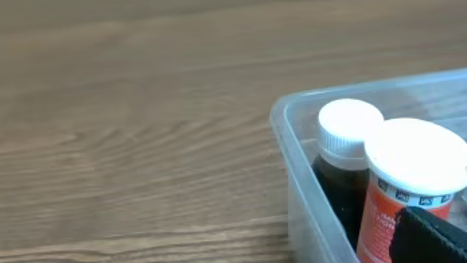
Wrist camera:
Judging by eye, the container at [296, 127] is 9.5 inches from the camera.
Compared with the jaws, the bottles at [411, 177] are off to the right.
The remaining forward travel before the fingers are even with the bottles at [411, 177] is 1.6 inches.
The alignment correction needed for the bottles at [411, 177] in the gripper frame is 2.9 inches to the right and 0.8 inches down.
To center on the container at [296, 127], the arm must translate right.
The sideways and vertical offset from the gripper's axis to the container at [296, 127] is 2.5 inches to the right and 2.5 inches down.
